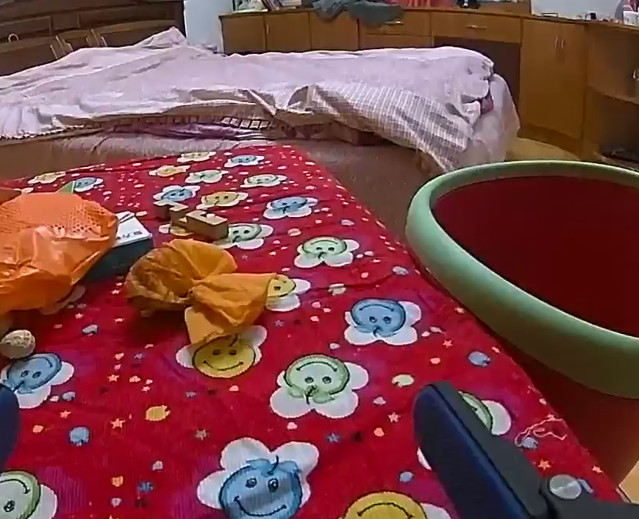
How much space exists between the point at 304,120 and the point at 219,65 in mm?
1282

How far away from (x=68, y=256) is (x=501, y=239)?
331mm

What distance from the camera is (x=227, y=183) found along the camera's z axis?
40.6cm

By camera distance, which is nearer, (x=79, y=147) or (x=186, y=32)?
(x=79, y=147)

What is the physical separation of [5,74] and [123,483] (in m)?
2.455

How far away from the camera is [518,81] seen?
2.772 metres

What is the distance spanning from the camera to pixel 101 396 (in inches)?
6.82

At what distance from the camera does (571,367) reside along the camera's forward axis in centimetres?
19.5

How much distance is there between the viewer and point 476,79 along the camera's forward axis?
155.4cm

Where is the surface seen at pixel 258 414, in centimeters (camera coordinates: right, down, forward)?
(-2.1, 5.6, 16.8)

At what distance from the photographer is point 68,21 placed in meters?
2.176

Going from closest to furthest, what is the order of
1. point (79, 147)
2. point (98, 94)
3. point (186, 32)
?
1. point (79, 147)
2. point (98, 94)
3. point (186, 32)

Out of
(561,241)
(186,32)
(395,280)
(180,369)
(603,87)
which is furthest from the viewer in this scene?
(186,32)

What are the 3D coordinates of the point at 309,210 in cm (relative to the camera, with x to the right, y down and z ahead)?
(-0.7, -3.4, 33.6)

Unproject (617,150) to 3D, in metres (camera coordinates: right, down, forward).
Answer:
(1.694, -0.571, 2.249)

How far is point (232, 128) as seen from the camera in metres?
1.021

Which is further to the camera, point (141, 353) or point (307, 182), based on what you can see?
point (307, 182)

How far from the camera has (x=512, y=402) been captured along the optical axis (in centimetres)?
17.1

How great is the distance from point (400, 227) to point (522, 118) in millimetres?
2423

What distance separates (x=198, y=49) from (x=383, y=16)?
4.201 ft

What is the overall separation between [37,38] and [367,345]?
8.633 feet

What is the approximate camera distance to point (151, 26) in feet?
8.866

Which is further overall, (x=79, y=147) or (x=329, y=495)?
(x=79, y=147)
